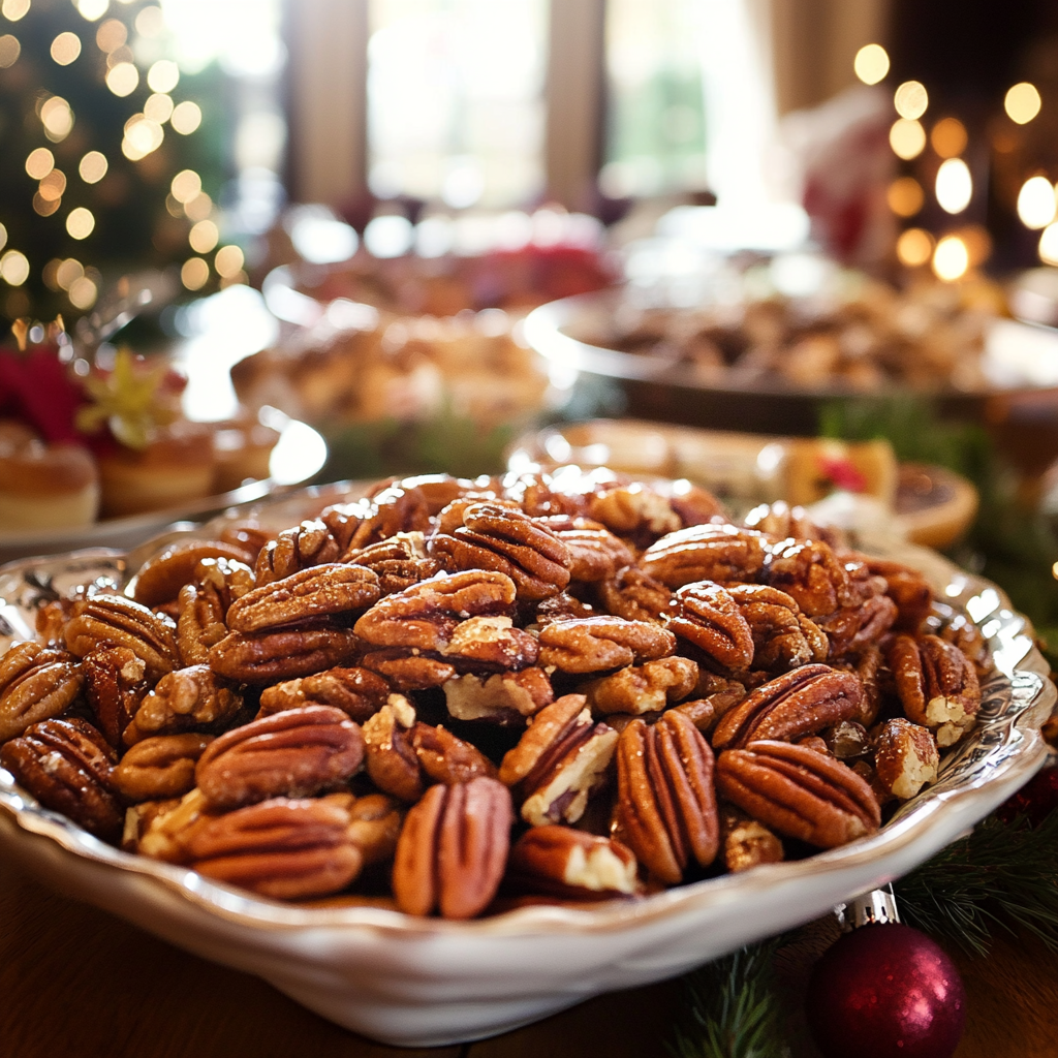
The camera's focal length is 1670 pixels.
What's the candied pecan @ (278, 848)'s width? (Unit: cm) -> Around 1.8 cm
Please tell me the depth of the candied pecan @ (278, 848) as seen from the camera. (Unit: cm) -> Around 29.9 cm
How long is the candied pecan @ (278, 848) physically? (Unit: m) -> Around 0.031 m
